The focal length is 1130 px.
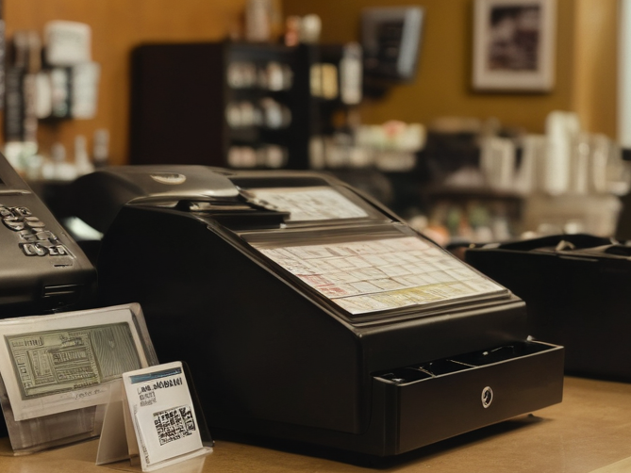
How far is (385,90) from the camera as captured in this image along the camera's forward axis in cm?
654

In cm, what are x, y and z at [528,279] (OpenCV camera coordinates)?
(28, 6, 153)

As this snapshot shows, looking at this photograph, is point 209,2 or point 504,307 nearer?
point 504,307

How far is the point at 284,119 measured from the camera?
577 centimetres

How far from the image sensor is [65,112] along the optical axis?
16.0 feet

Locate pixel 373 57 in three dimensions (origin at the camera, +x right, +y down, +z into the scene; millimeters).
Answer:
(320, -1002, 6346)

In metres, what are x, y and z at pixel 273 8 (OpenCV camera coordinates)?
(-0.25, -1.35, 6.67)

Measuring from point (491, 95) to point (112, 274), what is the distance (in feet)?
17.1

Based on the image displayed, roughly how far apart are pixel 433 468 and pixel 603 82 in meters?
5.47

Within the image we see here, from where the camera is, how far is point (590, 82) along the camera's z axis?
6.13 meters

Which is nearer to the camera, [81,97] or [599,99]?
[81,97]

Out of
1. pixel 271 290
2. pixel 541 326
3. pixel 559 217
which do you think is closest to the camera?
pixel 271 290

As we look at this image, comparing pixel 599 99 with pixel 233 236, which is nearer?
pixel 233 236

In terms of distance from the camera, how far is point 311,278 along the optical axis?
42.7 inches

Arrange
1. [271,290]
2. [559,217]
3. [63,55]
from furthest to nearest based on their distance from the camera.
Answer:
1. [559,217]
2. [63,55]
3. [271,290]

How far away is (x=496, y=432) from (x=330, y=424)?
0.23 meters

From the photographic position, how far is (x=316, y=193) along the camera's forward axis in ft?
4.58

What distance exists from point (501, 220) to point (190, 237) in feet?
16.3

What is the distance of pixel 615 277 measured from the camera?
4.79ft

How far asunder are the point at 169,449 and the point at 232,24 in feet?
17.8

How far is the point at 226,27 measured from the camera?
622 cm

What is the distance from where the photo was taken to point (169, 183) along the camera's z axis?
127 centimetres

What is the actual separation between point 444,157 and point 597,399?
183 inches
